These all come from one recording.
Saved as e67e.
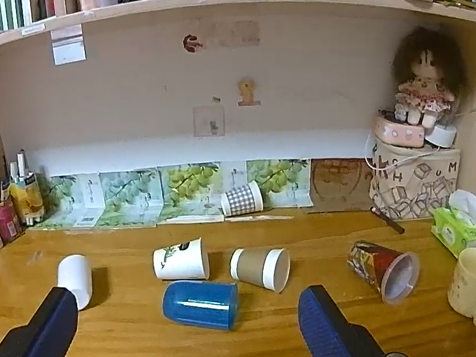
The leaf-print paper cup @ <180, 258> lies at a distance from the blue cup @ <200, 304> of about 4.5 in.
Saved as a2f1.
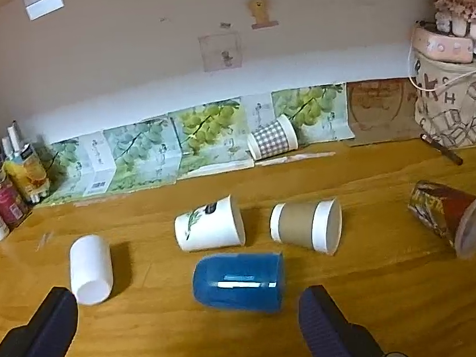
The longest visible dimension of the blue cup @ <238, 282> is 4.2 in.
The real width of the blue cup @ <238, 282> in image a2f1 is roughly 2.6 in.
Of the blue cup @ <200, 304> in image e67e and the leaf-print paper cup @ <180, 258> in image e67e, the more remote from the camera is the leaf-print paper cup.
